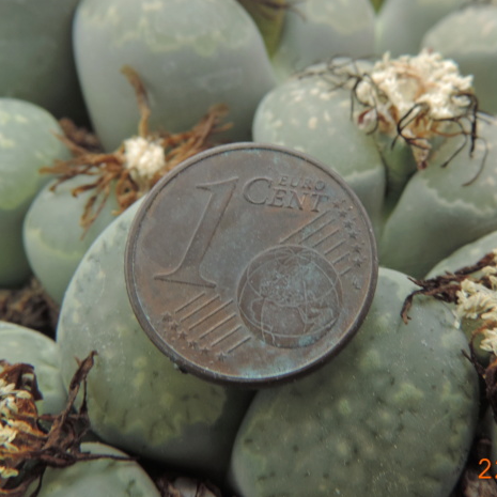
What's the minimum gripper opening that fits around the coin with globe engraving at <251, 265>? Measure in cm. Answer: approx. 1.6cm
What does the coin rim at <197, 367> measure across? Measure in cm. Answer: approx. 1.6cm
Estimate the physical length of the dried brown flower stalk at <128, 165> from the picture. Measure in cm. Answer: approx. 1.6cm
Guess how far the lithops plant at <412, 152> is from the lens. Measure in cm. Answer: approx. 6.2cm
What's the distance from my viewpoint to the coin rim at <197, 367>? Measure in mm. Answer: approx. 49mm
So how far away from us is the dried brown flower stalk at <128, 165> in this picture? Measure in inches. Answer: approx. 2.6in
